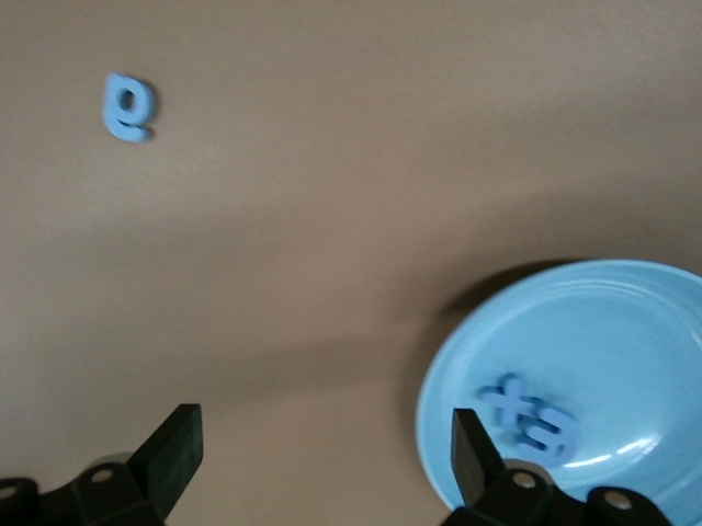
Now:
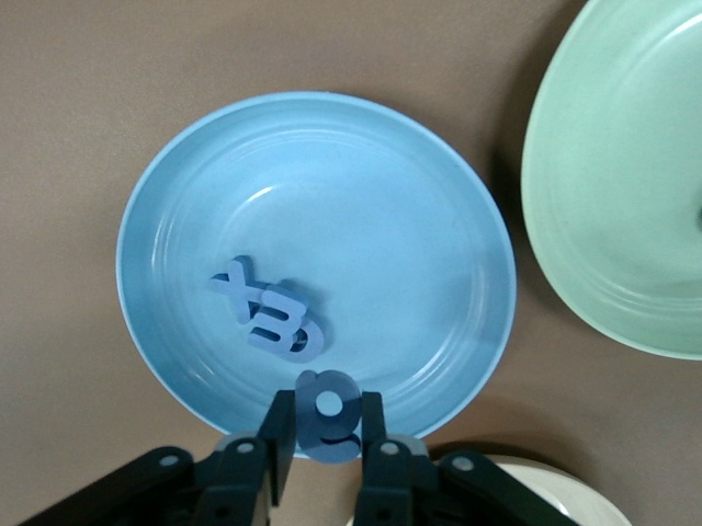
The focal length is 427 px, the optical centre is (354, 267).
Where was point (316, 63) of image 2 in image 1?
[619, 225]
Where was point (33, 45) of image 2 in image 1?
[377, 190]
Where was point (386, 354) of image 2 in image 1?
[624, 465]
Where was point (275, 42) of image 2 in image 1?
[589, 206]
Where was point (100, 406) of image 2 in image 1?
[331, 490]
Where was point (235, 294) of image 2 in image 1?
[506, 405]
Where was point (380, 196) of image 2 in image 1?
[653, 335]
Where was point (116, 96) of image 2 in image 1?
[437, 235]
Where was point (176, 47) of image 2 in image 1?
[501, 202]
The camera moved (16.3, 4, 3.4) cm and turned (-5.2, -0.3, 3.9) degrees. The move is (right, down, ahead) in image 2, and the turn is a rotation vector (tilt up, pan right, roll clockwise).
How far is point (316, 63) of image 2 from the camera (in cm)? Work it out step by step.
Match in image 1: (619, 225)
Lens distortion: small
Corrected for the turn = (619, 225) rotated by (5.2, 0.3, -3.9) degrees = (621, 167)
Shift in x = 621 - 316 = 305 px
Pixels from centre = 621 - 354 = 267 px
Depth = (focal length * move right - pixels from centre * move ahead) / shift = (427 * 16.3 - 267 * 3.4) / 305 = (6960.1 - 907.8) / 305 = 6052.3 / 305 = 19.8 cm
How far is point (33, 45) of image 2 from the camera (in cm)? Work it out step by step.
Match in image 1: (377, 190)
Lens distortion: small
Corrected for the turn = (377, 190) rotated by (5.2, 0.3, -3.9) degrees = (373, 148)
Shift in x = 373 - 33 = 340 px
Pixels from centre = 373 - 354 = 19 px
Depth = (focal length * move right - pixels from centre * move ahead) / shift = (427 * 16.3 - 19 * 3.4) / 340 = (6960.1 - 64.6) / 340 = 6895.5 / 340 = 20.3 cm
